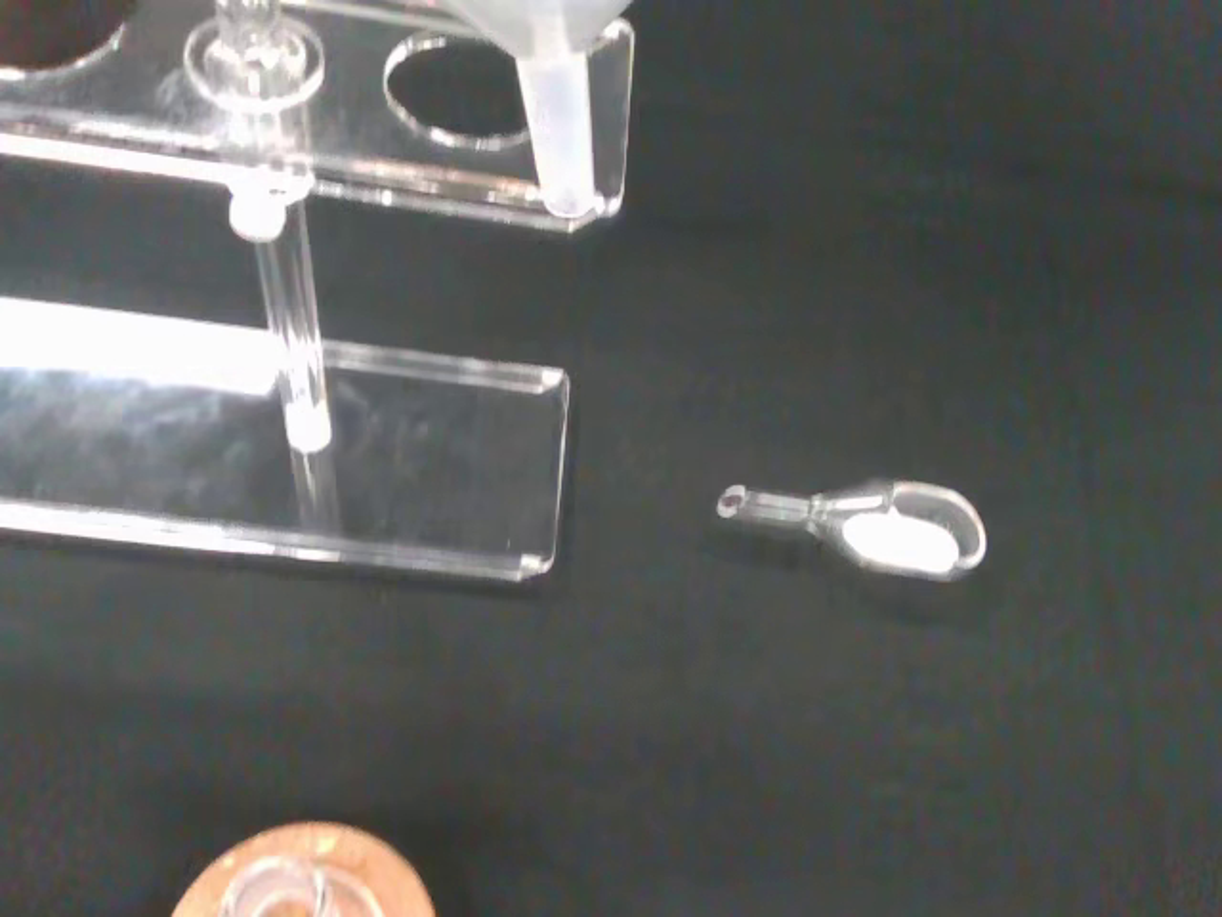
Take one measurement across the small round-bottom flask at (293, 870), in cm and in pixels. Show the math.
Physical span ≈ 5.9 cm
Edges: (207, 870), (413, 870)
Apparent span = 413 - 207 = 206 px
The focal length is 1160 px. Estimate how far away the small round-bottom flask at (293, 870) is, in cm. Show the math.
Distance = focal length * physical span / apparent span = 1160 * 5.9 / 206 = 33.2 cm
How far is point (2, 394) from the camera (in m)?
0.45
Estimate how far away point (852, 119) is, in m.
0.62
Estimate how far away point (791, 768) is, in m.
0.42
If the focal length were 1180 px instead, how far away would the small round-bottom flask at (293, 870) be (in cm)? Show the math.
Distance = focal length * physical span / apparent span = 1180 * 5.9 / 206 = 33.8 cm
